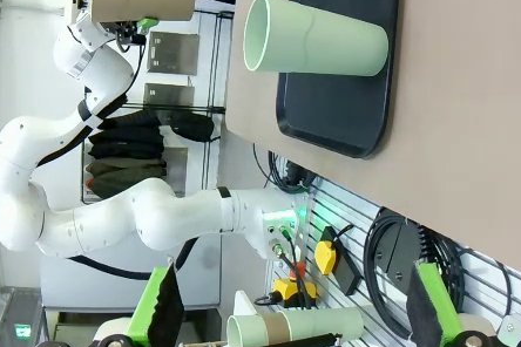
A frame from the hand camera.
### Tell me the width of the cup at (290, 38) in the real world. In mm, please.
73mm

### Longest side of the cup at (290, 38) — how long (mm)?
173mm

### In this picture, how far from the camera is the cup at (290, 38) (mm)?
434mm

